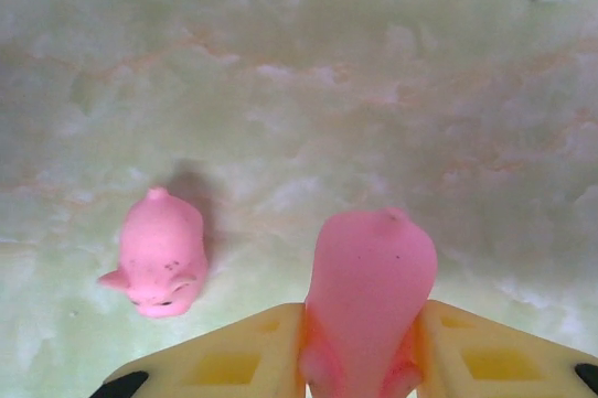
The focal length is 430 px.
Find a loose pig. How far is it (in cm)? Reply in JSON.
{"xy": [163, 255], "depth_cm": 15.6}
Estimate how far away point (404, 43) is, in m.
0.20
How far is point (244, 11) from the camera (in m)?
0.20
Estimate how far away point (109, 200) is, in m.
0.18
